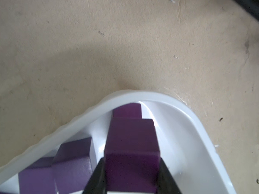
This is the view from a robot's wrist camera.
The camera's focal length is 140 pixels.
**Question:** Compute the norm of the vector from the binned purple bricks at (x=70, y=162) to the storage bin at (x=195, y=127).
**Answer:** Roughly 10.1 cm.

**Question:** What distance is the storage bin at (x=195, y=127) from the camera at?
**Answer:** Roughly 9.4 cm.

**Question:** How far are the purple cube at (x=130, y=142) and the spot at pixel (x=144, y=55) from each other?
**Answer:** Roughly 8.8 cm.

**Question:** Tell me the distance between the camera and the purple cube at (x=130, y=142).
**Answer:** Roughly 8.3 cm.

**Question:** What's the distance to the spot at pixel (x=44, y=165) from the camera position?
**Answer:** Roughly 13.8 cm.

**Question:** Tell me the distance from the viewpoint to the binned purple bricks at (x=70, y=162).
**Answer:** Roughly 12.5 cm.

